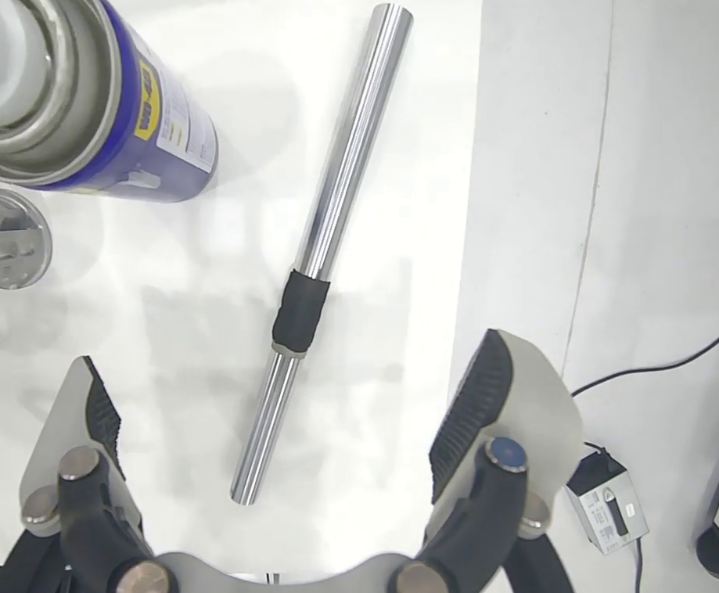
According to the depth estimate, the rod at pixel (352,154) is 0.161 m from the camera.
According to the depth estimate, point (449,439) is 0.095 m from the camera.
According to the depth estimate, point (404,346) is 0.191 m from the camera.
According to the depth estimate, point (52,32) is 0.059 m from the camera.
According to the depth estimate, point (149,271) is 0.165 m from the camera.
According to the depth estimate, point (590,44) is 0.779 m from the camera.
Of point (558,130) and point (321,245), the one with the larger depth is point (558,130).
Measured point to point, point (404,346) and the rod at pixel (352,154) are 0.093 m apart.
